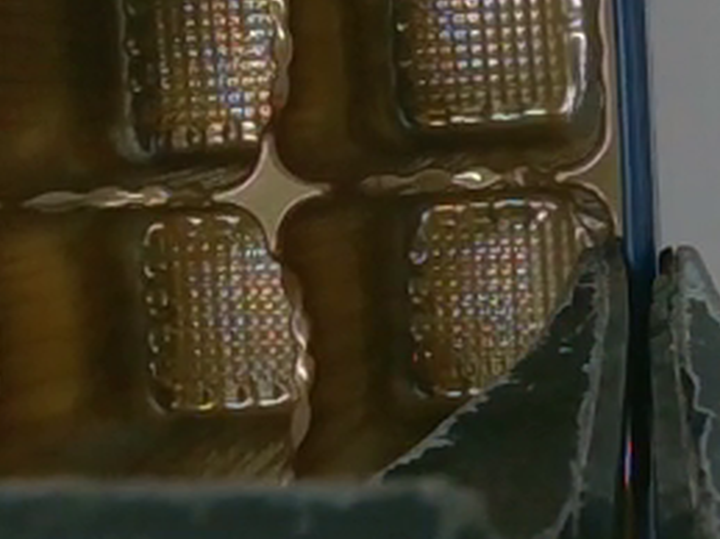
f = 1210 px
Camera distance of the spot at pixel (240,293) (centimeters)?
=> 20.5 centimeters.
Could you estimate how far the spot at pixel (521,190) is from the camera (centimeters)?
=> 18.5 centimeters.
How far away from the viewer does the spot at pixel (457,248) sit (centimeters)?
=> 19.3 centimeters.
The spot at pixel (663,343) is how far from the camera (centimeters)?
=> 10.9 centimeters.
